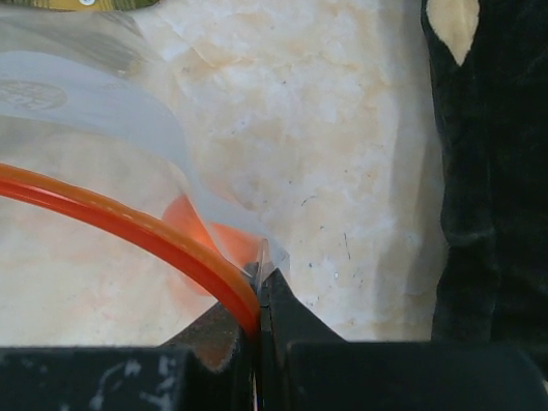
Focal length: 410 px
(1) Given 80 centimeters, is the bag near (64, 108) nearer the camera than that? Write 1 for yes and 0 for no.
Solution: 1
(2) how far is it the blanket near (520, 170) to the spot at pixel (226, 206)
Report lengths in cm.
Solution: approx. 22.3 centimeters
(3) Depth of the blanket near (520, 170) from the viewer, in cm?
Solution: approx. 28.1 centimeters
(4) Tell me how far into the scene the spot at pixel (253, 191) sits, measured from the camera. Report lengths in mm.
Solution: approx. 353 millimeters
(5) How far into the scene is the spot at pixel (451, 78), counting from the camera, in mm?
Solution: approx. 328 millimeters
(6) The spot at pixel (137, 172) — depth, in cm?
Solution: approx. 33.5 centimeters
